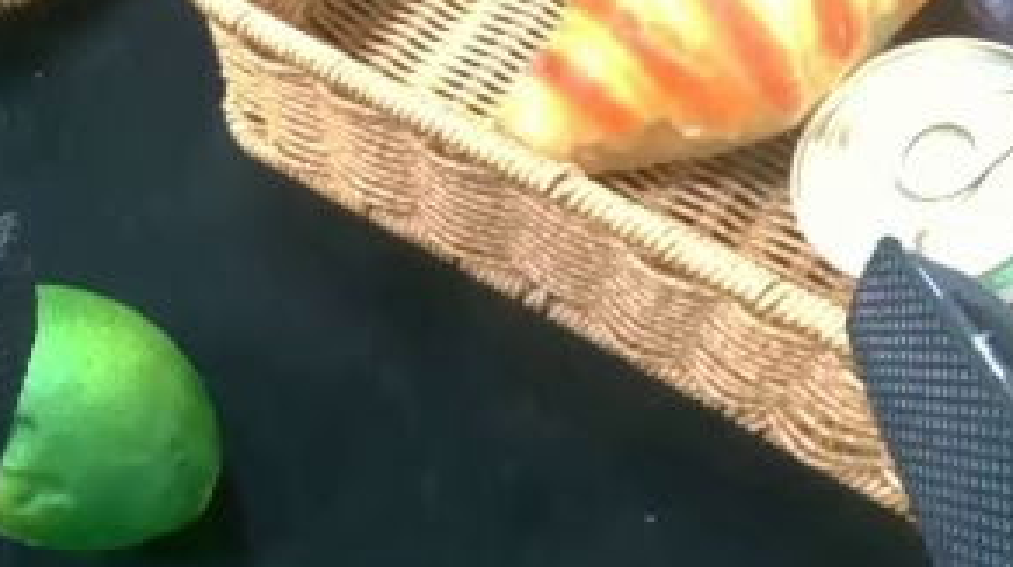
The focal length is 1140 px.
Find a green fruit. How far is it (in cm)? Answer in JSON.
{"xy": [106, 481], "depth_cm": 26.8}
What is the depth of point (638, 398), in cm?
31.8
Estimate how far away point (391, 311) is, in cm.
33.6
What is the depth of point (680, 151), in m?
0.315
